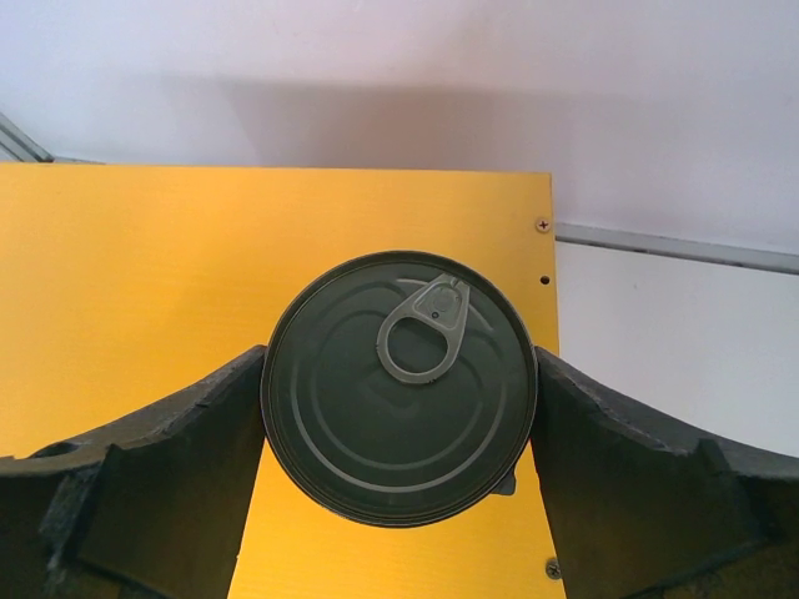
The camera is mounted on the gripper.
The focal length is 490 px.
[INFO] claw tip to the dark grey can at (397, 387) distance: 2.2 cm
